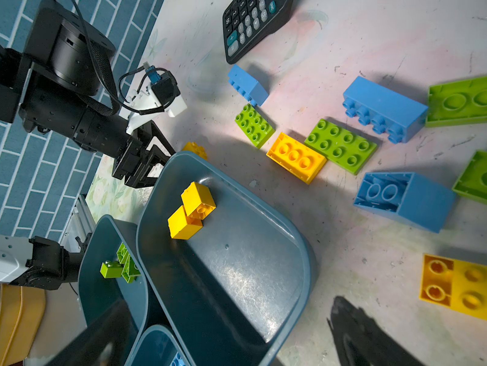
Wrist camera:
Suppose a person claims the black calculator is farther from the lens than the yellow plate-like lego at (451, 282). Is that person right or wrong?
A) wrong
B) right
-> B)
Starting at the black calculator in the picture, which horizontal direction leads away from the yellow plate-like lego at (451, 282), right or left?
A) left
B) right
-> A)
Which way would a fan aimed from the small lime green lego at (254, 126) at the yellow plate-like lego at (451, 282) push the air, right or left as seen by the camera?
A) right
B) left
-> A)
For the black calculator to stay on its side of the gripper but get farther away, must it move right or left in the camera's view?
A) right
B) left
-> A)
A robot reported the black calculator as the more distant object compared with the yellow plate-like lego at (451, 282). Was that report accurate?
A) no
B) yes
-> B)
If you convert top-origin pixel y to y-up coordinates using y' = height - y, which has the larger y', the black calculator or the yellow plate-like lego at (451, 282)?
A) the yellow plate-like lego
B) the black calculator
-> B)
